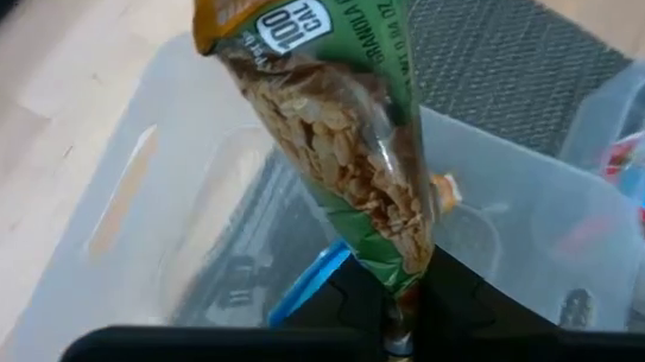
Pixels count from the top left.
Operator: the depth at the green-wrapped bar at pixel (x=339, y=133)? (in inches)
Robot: 2.6 inches from the camera.
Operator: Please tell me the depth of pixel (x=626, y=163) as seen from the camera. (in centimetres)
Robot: I'd estimate 20.8 centimetres.
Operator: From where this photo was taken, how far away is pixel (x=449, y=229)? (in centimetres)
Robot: 21.4 centimetres.
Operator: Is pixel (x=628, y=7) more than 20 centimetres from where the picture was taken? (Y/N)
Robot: Y.
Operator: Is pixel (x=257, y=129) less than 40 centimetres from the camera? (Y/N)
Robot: Y.
